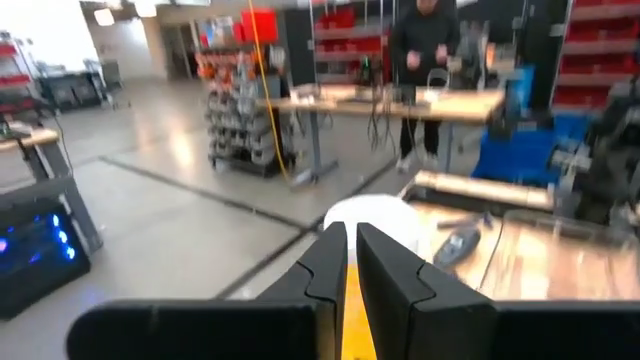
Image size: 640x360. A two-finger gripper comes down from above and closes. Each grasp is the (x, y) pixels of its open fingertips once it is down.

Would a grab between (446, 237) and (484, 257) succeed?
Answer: Yes

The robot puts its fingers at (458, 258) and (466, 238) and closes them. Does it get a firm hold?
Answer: No

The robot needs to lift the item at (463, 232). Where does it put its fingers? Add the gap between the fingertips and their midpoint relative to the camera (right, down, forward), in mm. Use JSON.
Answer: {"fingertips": [[428, 249], [477, 263]], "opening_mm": 89, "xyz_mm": [242, 136, 602]}

